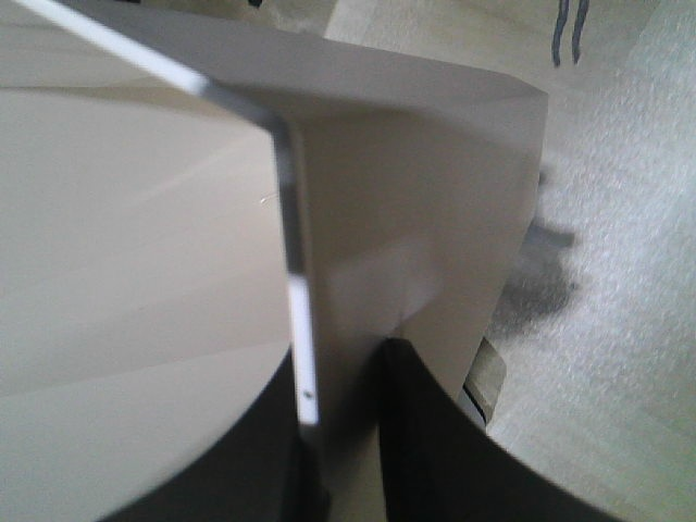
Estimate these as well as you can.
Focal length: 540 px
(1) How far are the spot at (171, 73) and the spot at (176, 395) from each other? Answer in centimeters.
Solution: ~23.8cm
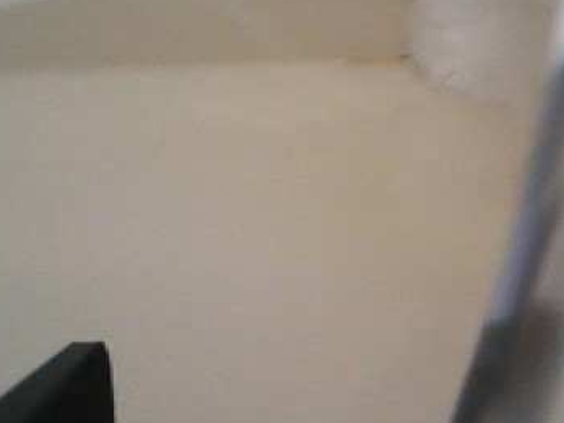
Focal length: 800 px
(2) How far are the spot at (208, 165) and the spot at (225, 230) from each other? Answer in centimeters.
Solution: ~4.5cm
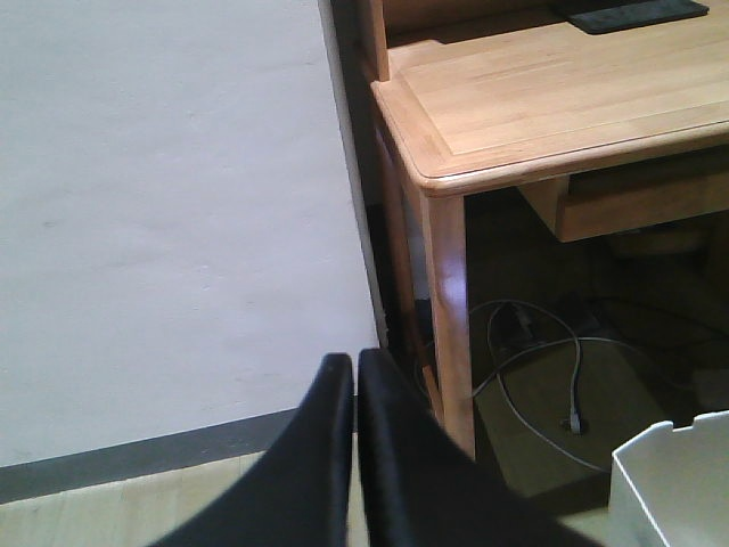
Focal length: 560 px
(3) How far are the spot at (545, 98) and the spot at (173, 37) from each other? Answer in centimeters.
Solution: ~46.7cm
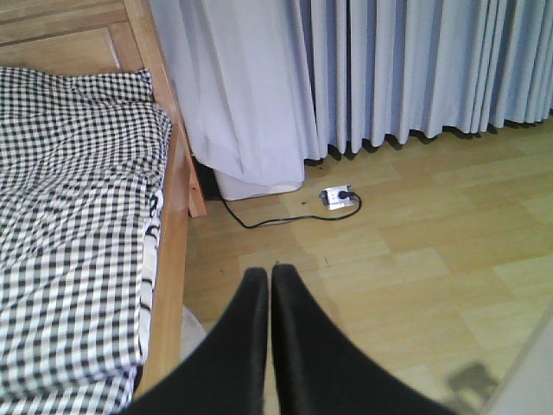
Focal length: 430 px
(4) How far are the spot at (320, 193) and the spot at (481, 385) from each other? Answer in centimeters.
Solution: ~86.5cm
